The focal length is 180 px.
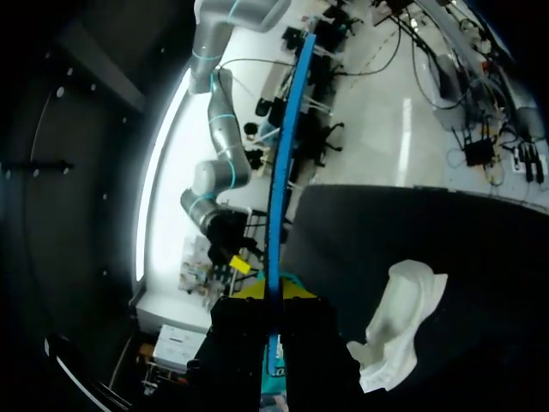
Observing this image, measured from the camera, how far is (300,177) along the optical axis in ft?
10.07

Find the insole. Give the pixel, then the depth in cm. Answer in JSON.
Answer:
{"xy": [397, 320], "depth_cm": 18.9}

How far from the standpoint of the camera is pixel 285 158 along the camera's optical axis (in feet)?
0.29

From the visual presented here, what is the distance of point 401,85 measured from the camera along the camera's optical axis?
1.07m

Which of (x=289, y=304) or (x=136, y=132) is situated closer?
(x=289, y=304)

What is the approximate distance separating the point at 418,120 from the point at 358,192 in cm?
113.6

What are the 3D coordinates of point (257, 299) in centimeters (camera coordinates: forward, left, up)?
(8.9, 1.0, -4.7)

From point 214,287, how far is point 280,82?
4.12 meters

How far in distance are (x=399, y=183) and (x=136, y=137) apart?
3565mm

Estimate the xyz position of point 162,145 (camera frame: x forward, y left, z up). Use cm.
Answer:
(248.9, 191.6, 111.3)

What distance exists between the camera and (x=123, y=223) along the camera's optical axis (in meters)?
2.37

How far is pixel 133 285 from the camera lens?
8.188 feet

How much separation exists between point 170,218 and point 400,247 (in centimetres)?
330.8

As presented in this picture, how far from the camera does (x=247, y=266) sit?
1.129 ft

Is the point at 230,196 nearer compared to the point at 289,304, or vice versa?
the point at 289,304

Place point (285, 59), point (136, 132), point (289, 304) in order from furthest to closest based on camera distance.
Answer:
point (285, 59) → point (136, 132) → point (289, 304)

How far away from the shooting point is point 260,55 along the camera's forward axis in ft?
8.78

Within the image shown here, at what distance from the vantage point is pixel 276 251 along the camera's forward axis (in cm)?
9.5
